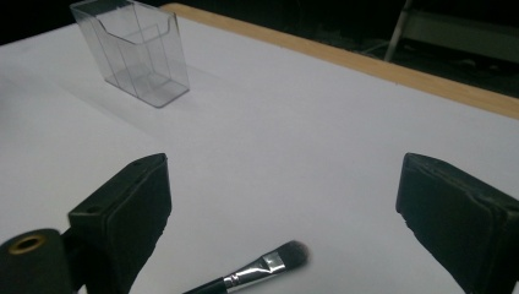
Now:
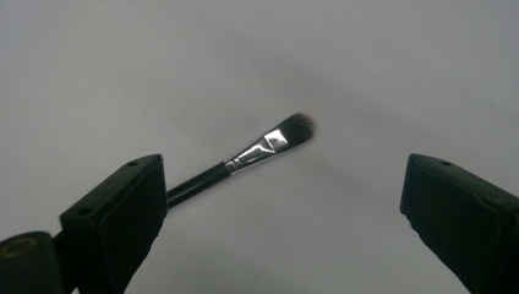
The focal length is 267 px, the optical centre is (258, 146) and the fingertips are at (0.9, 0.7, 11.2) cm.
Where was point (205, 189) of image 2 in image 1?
out of view
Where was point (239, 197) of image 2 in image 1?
out of view
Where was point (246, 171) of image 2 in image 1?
[242, 289]
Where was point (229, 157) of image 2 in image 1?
[227, 273]
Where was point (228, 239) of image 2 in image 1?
out of view
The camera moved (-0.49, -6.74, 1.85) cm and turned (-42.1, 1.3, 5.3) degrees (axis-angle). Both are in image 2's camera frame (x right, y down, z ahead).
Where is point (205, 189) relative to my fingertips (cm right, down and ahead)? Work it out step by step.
Match in image 1: out of view, so can't triangulate
Estimated depth ≈ 18.9 cm
Right of the camera = (x − centre x) × depth / focal length = (205 − 258) × 18.9 / 267 = -3.8 cm
Down from the camera = (y − centre y) × depth / focal length = (189 − 146) × 18.9 / 267 = 3.0 cm
Offset = (right, down, depth) − fingertips = (-3.8, 3.0, 18.9) − (0.9, 0.7, 11.2) = (-4.7, 2.3, 7.7) cm
Between the fingers? no
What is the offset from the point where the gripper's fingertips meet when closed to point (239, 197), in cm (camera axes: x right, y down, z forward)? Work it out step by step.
Match in image 1: out of view, so can't triangulate
Estimated depth ≈ 19.2 cm
Right of the camera = (x − centre x) × depth / focal length = (239 − 258) × 19.2 / 267 = -1.4 cm
Down from the camera = (y − centre y) × depth / focal length = (197 − 146) × 19.2 / 267 = 3.7 cm
Offset = (right, down, depth) − fingertips = (-1.4, 3.7, 19.2) − (0.9, 0.7, 11.2) = (-2.3, 3.0, 8.0) cm
Between the fingers? no
